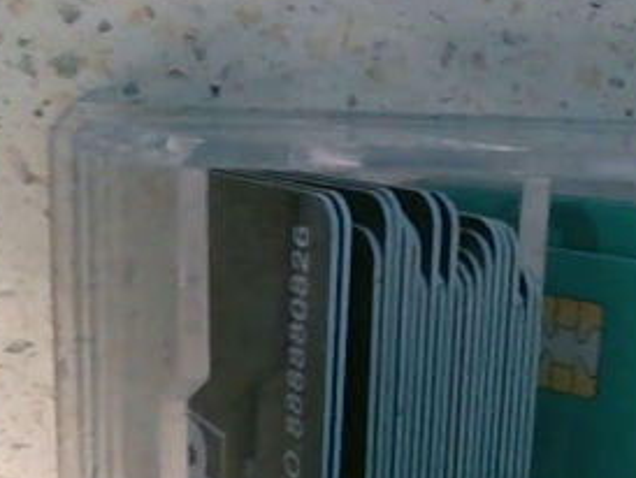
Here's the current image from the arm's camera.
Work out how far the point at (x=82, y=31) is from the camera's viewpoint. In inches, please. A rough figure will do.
5
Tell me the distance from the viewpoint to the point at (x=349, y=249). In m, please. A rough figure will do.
0.08
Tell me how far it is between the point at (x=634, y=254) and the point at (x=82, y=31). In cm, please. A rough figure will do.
8
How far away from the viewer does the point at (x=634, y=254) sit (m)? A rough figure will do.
0.10
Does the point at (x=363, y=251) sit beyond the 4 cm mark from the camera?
yes
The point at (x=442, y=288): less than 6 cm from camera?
no
